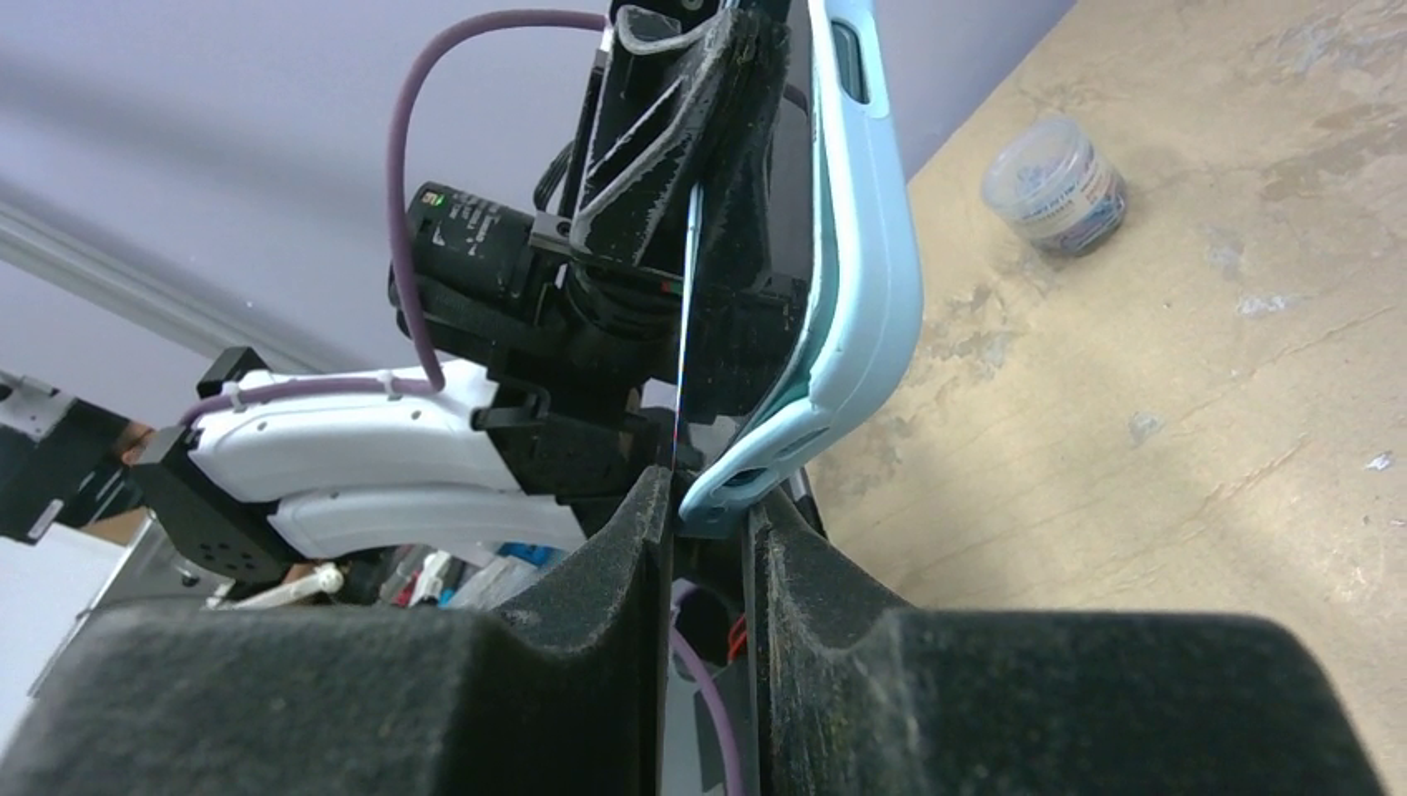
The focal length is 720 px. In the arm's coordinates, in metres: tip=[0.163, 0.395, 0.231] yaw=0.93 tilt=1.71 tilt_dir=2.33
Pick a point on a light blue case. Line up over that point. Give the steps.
Light blue case: pixel (847, 365)
Where the gripper would land: (1216, 783)
Gap right in the image: about 0.054 m, after correcting for the viewing angle (in raw pixels, the point is left of the landing spot)
Gap up in the image: about -0.037 m, after correcting for the viewing angle (in raw pixels, the point is above the landing spot)
Image right, in the arm's axes = (cos(yaw), sin(yaw)) = (cos(0.93), sin(0.93)) = (0.598, 0.802)
Image up, in the arm's axes = (-sin(yaw), cos(yaw)) = (-0.802, 0.598)
Move = gap right * image right + gap up * image up = 0.054 * (0.598, 0.802) + (-0.037) * (-0.802, 0.598) = (0.062, 0.021) m
New position = tip + move = (0.163, 0.395) + (0.062, 0.021) = (0.225, 0.416) m
Distance to move = sqrt(0.062^2 + 0.021^2) = 0.065 m
Lined up to begin with (within 0.02 m)? 0.065 >= 0.02, so no
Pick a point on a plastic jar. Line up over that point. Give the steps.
Plastic jar: pixel (1052, 186)
Where the gripper would land: (1216, 783)
Gap right in the image: about 0.084 m, after correcting for the viewing angle (in raw pixels, the point is left of the landing spot)
Gap up in the image: about 0.255 m
Image right, in the arm's axes = (cos(yaw), sin(yaw)) = (cos(0.93), sin(0.93)) = (0.598, 0.802)
Image up, in the arm's axes = (-sin(yaw), cos(yaw)) = (-0.802, 0.598)
Move = gap right * image right + gap up * image up = 0.084 * (0.598, 0.802) + 0.255 * (-0.802, 0.598) = (-0.154, 0.220) m
New position = tip + move = (0.163, 0.395) + (-0.154, 0.220) = (0.009, 0.615) m
Distance to move = sqrt((-0.154)^2 + 0.220^2) = 0.269 m
Lined up to begin with (within 0.02 m)? 0.269 >= 0.02, so no
